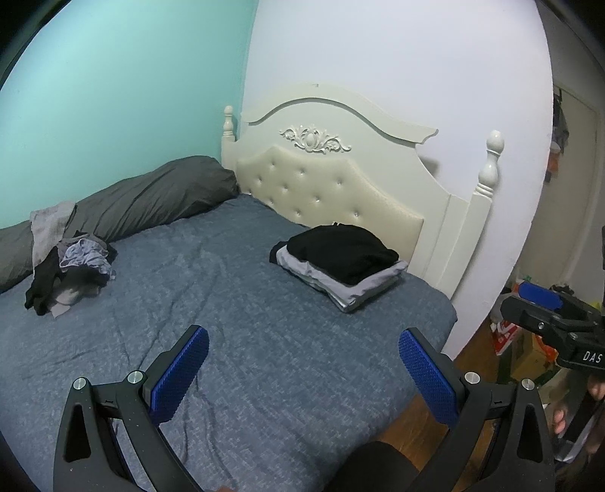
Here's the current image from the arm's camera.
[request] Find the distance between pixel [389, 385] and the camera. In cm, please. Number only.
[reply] 42.0
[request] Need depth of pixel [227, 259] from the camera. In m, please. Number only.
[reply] 0.802
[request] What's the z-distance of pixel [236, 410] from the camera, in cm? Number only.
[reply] 36.6
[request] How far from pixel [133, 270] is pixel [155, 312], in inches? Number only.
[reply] 10.7
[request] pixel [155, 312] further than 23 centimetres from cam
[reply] Yep
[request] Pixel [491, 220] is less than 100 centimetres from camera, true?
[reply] Yep
